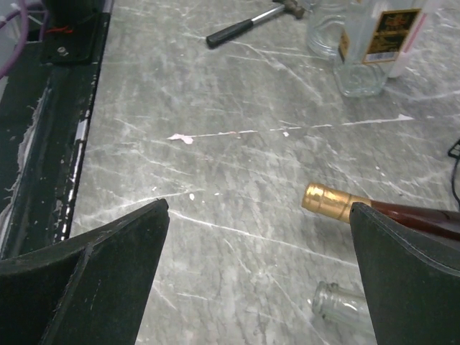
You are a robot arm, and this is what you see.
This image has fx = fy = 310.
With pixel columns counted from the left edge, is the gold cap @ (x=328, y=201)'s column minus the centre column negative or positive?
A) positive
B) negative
A) positive
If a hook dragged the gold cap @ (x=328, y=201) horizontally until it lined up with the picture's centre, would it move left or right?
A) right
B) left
B) left
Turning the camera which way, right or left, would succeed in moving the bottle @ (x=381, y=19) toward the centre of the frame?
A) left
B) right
B) right
